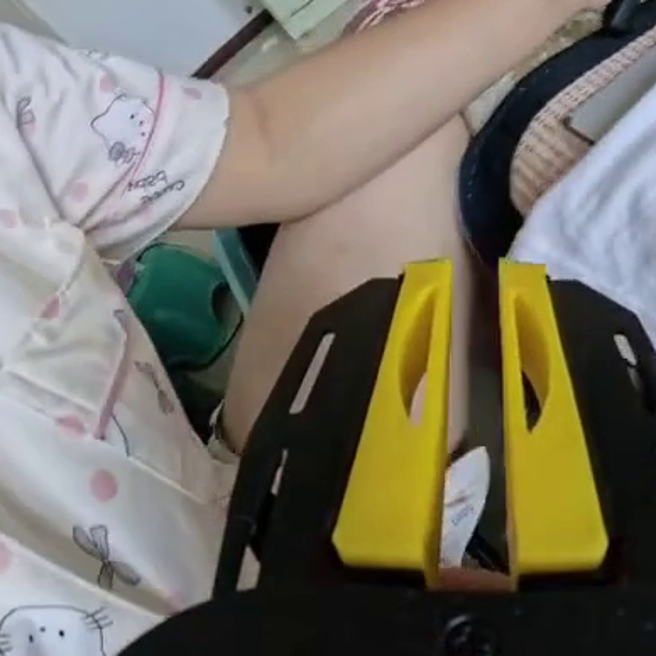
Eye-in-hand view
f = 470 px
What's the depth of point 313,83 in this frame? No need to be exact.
38 centimeters, roughly.
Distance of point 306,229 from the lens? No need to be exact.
Close to 46 centimeters.
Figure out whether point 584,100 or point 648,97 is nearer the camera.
Point 648,97 is closer to the camera.
